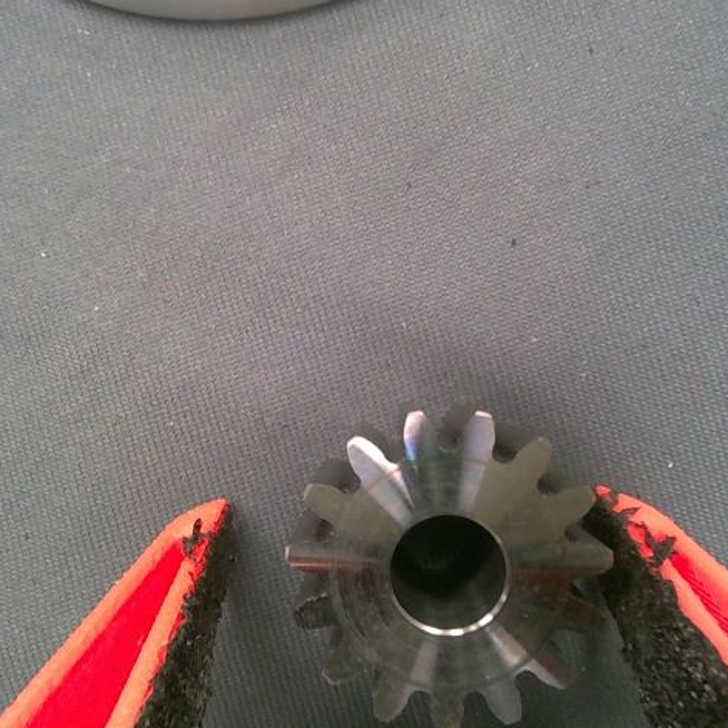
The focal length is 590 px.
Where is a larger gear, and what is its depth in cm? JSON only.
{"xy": [440, 556], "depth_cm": 8.7}
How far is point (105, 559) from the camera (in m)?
0.10
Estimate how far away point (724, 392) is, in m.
0.10
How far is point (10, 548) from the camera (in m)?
0.10
